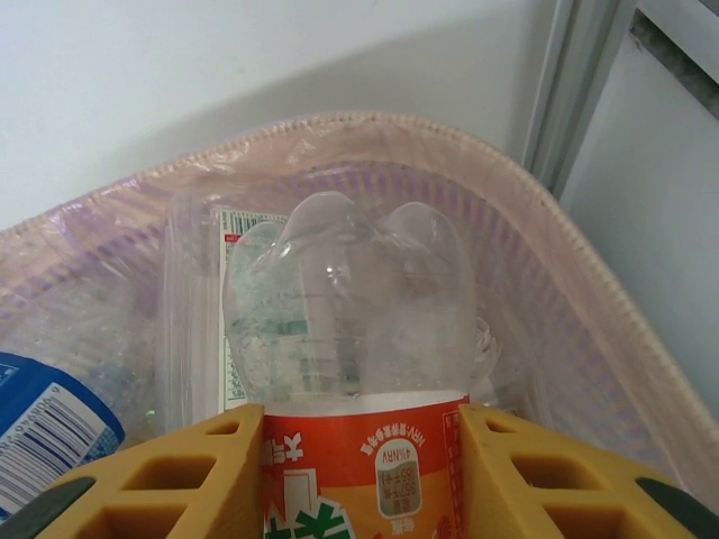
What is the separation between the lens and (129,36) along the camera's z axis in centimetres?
24.9

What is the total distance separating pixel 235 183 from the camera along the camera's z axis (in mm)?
178

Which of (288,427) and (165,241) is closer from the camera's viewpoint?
(288,427)

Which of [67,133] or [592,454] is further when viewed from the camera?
[67,133]

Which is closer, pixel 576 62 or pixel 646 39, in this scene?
pixel 576 62

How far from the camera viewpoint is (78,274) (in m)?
0.19

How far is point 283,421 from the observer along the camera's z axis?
8.0cm

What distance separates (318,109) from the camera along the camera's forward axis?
0.34 meters

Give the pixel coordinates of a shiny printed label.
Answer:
[372, 456]

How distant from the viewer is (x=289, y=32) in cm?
27.6

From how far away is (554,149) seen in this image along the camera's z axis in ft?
1.17

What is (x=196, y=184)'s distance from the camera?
17.4cm

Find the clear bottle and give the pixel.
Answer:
[348,292]

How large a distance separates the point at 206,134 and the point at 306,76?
8.8 cm

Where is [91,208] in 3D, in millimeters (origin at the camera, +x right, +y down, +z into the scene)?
(-103, -23, 168)

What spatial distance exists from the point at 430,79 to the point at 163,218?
251 mm

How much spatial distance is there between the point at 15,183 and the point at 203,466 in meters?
0.34

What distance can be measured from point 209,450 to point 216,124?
0.985 feet

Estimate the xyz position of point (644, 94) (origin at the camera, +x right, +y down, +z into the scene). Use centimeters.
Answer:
(24.3, -14.9, 37.5)
